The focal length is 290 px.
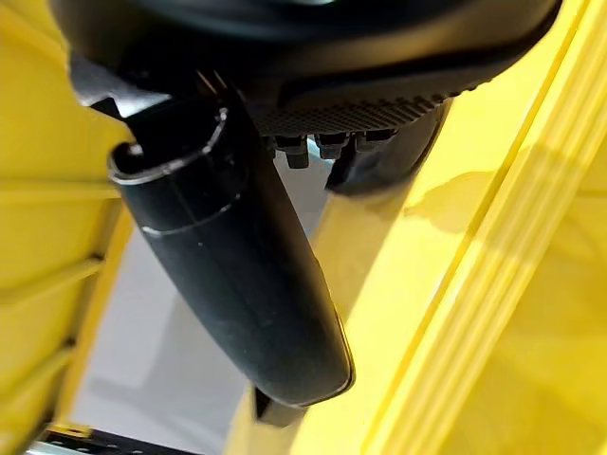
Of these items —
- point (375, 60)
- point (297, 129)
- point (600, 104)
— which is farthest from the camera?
point (600, 104)

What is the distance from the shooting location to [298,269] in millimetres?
65

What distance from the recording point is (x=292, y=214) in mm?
65

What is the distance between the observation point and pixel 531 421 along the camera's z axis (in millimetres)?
172

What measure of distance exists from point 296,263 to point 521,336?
169mm

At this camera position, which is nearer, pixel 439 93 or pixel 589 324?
pixel 439 93

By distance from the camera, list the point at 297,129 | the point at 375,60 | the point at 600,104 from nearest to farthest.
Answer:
1. the point at 375,60
2. the point at 297,129
3. the point at 600,104

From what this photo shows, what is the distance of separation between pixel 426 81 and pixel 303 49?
0.024 metres

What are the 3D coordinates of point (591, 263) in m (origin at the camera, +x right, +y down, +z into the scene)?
(0.170, 0.016, 0.167)

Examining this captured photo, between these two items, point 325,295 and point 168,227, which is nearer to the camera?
point 168,227

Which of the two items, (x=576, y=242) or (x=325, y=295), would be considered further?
(x=576, y=242)

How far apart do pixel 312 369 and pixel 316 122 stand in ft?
0.208

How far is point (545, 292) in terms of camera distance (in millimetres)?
164

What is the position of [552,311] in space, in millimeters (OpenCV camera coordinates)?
(146, 44, 166)

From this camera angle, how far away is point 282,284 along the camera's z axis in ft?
0.204

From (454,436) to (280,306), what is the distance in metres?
0.165

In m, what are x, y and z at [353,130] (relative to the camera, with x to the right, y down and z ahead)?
(0.013, -0.027, 0.072)

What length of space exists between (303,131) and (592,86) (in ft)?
0.534

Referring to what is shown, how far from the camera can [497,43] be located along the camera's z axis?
0.155 feet

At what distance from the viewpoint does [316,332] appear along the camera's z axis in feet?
0.238

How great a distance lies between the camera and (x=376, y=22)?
43 millimetres

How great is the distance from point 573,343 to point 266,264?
0.215m

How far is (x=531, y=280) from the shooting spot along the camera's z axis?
160mm
